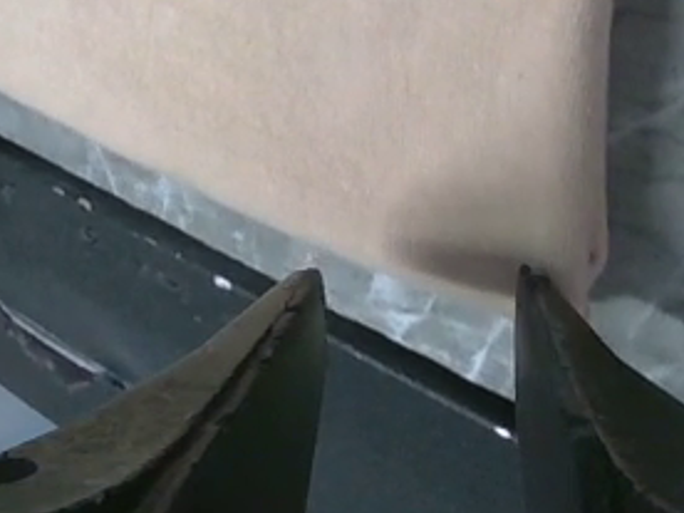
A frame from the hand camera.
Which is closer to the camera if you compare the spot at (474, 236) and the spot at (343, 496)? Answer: the spot at (474, 236)
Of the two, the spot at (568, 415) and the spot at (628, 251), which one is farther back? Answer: the spot at (628, 251)
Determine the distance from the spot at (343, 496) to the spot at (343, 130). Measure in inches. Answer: 4.8 inches
